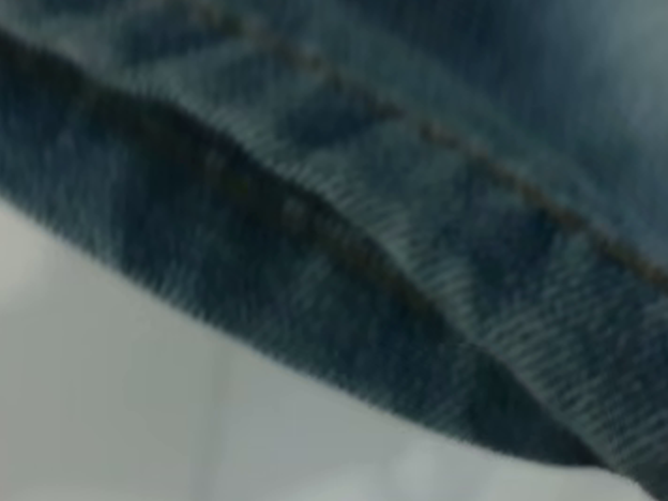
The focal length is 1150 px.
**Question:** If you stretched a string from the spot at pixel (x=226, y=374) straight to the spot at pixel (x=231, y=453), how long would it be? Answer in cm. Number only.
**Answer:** 1.9

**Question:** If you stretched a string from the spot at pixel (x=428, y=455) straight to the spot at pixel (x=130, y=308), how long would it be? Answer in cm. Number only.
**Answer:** 7.8

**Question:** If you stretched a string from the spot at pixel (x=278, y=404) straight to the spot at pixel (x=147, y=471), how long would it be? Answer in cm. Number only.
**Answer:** 3.2

